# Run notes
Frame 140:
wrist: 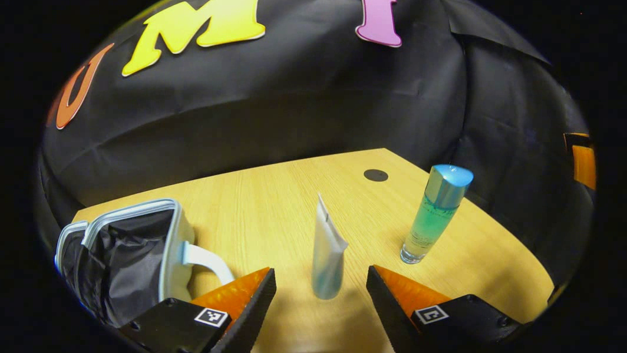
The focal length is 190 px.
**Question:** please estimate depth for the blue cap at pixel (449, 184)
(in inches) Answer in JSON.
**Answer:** {"value_in": 4.7}

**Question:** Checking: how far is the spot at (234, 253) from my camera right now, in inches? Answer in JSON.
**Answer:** {"value_in": 8.1}

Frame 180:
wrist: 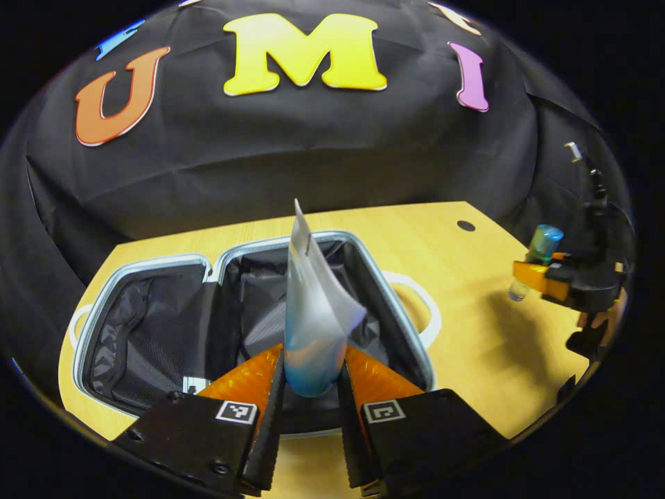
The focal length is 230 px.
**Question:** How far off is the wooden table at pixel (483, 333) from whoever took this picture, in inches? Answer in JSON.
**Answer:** {"value_in": 10.0}

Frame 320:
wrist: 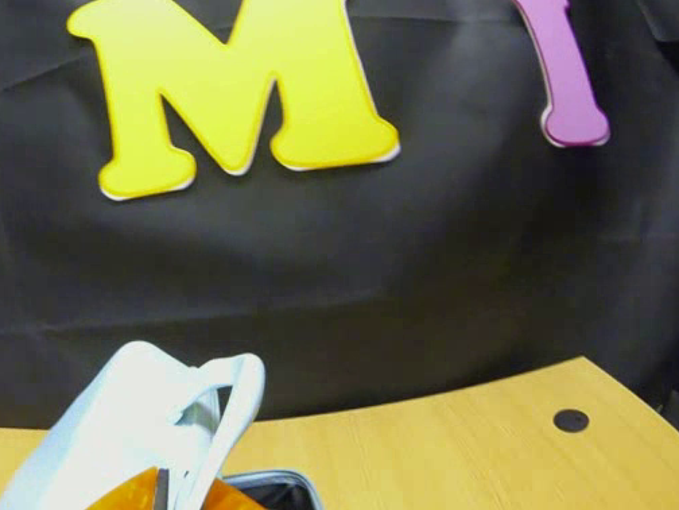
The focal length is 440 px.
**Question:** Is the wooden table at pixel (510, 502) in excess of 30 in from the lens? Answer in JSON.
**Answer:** {"value": false}

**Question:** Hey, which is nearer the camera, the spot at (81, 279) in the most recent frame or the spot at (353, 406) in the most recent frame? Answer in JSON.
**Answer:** {"value": "spot at (81, 279) in the most recent frame"}

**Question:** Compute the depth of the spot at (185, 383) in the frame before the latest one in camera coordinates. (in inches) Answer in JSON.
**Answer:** {"value_in": 5.1}

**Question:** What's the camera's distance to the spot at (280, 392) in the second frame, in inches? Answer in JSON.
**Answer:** {"value_in": 3.2}

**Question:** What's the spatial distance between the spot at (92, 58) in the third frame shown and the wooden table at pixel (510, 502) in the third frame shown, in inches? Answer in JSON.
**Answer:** {"value_in": 27.4}

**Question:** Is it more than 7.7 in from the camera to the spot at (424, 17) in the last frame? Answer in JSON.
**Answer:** {"value": true}

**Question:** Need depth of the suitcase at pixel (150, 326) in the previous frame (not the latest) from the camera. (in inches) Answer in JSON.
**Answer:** {"value_in": 7.9}

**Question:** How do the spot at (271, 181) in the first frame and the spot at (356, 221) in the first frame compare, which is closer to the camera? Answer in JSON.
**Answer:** {"value": "spot at (356, 221) in the first frame"}

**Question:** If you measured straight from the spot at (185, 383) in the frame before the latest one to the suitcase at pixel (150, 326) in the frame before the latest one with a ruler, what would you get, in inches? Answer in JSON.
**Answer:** {"value_in": 5.2}

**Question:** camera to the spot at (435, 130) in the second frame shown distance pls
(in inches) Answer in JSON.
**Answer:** {"value_in": 16.8}

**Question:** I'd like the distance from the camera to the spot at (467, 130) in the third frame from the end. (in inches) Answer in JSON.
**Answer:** {"value_in": 17.9}

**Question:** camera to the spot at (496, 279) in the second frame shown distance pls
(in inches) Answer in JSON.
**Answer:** {"value_in": 13.5}

